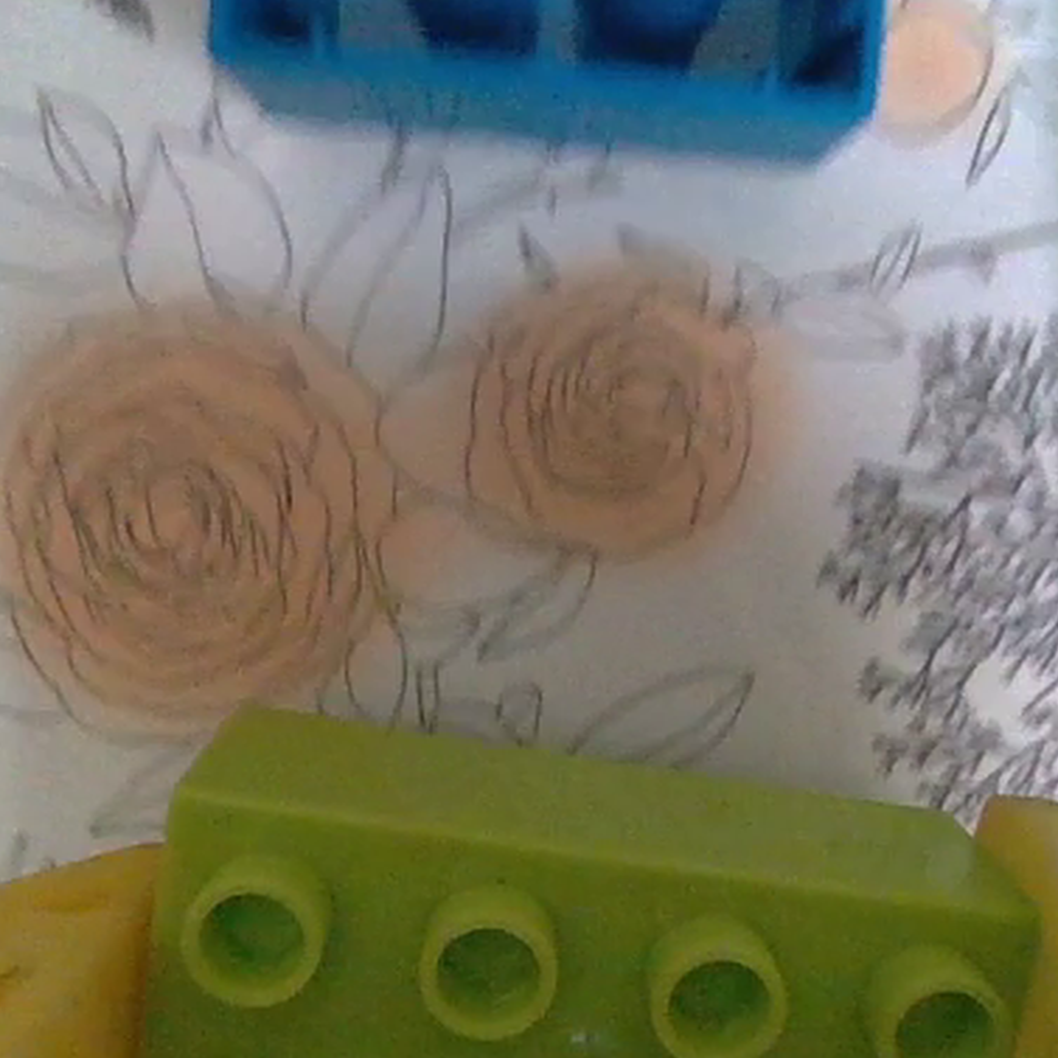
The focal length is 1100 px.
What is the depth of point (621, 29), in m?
0.09
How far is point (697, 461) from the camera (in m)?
0.10
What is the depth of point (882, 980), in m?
0.07
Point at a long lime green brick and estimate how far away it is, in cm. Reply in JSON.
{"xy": [433, 944], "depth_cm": 7.3}
